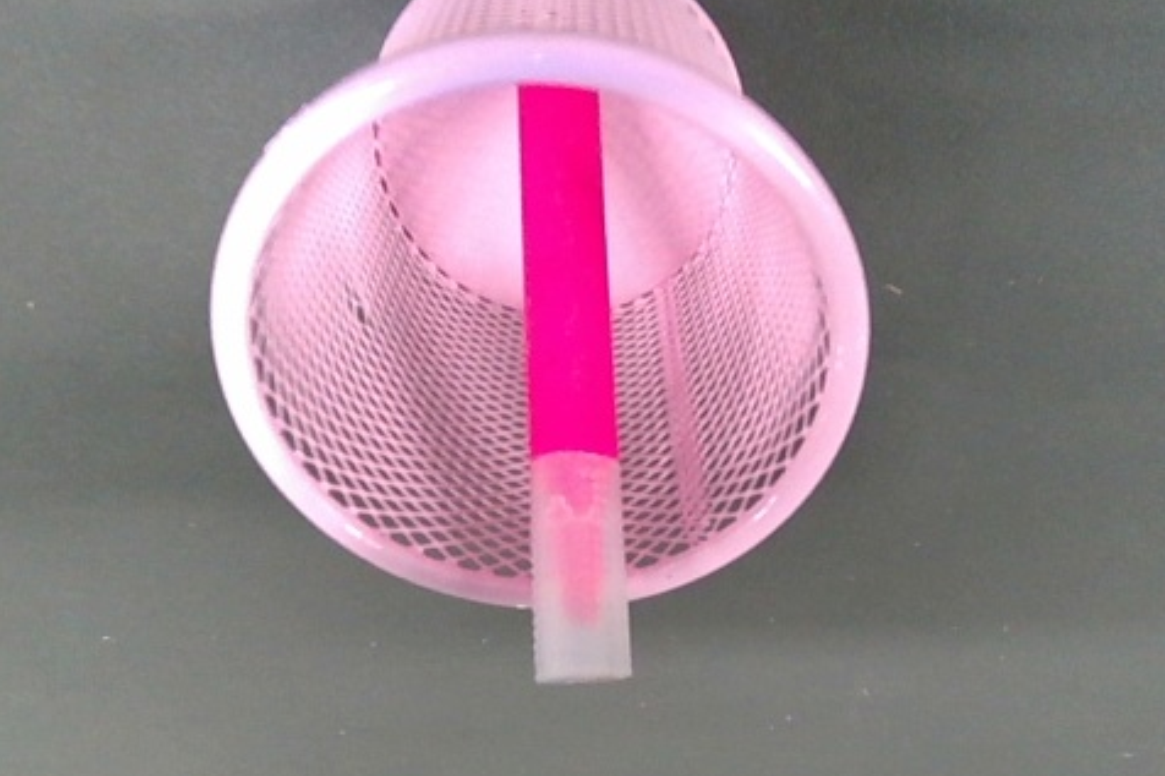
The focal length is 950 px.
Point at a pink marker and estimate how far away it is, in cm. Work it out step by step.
Location: (573, 414)
Opposite edges: (528, 385), (611, 381)
Size in pixels = sqrt((611 - 528)^2 + (385 - 381)^2) = 83 px
True size ≈ 1.3 cm
Depth = focal length * true size / size in pixels = 950 * 1.3 / 83 = 14.9 cm
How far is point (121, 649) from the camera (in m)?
0.302
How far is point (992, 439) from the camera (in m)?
0.265
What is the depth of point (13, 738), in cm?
32.6
